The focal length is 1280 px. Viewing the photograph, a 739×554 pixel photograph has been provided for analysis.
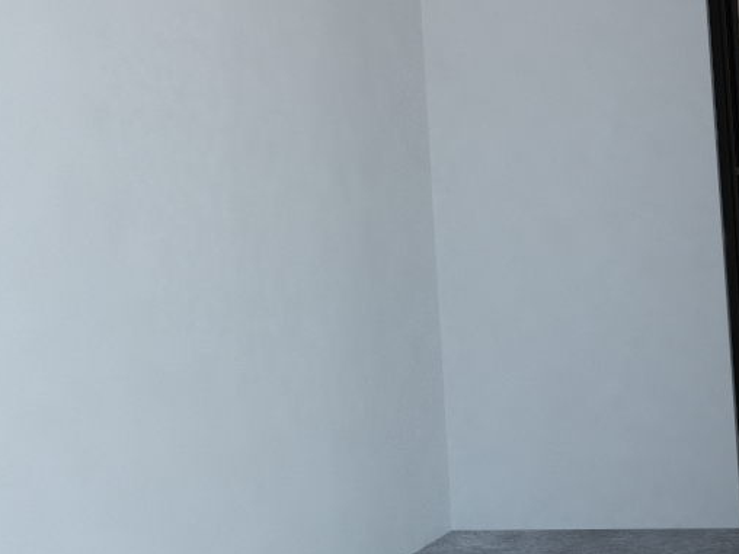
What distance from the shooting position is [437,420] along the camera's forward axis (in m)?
3.36

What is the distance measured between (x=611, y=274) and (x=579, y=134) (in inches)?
14.4

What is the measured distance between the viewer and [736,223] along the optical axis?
10.2 ft

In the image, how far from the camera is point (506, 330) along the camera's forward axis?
3326mm

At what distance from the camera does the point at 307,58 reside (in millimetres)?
2825

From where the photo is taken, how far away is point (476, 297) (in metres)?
3.36

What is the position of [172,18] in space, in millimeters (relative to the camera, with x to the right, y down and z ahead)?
(-347, -466, 2379)

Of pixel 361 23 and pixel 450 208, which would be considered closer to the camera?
pixel 361 23

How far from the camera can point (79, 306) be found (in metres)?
2.12

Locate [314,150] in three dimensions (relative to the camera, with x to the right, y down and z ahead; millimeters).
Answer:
(-115, -275, 2834)

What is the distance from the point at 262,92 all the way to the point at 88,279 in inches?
26.2

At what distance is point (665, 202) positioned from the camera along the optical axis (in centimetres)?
313

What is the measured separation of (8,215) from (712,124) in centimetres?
175

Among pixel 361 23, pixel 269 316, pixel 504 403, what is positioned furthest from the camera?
pixel 504 403

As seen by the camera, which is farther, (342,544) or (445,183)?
(445,183)

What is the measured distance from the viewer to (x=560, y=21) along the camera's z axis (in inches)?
127

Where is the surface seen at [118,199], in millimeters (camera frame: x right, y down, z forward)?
(-404, -130, 2222)

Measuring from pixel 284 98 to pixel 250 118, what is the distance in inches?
5.8

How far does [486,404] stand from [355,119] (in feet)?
2.77

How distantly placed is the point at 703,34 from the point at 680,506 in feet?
3.88

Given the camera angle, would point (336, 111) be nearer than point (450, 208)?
Yes

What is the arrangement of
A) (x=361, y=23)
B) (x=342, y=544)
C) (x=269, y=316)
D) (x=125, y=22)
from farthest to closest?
(x=361, y=23) > (x=342, y=544) > (x=269, y=316) > (x=125, y=22)

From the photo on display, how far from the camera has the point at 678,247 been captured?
10.2 ft
